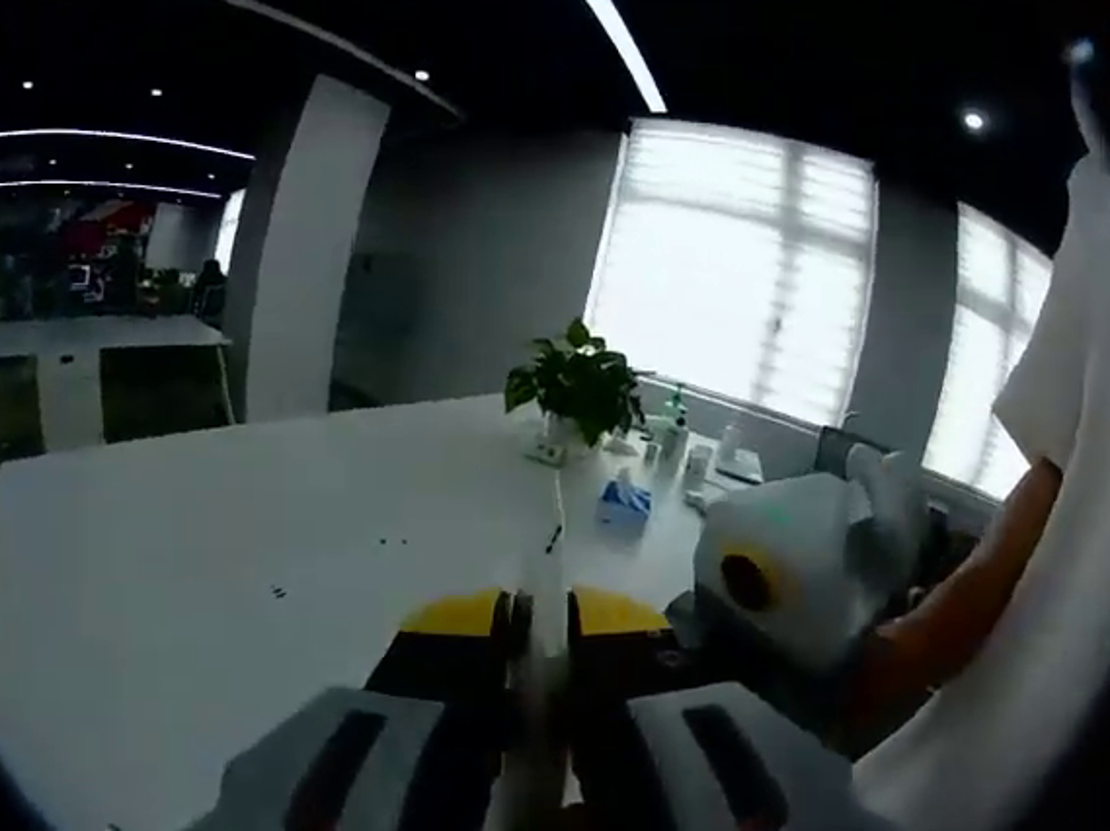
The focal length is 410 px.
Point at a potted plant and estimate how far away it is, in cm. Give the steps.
Pixel: (584, 387)
Opposite edges: (535, 359), (622, 430)
Span in pixels = sqrt((622 - 535)^2 + (430 - 359)^2) = 112 px
True span: about 31.3 cm
Depth = focal length * true span / span in pixels = 410 * 31.3 / 112 = 114.6 cm
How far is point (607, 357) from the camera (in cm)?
108.7
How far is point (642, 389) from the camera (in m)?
2.43
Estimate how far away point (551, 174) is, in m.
2.56
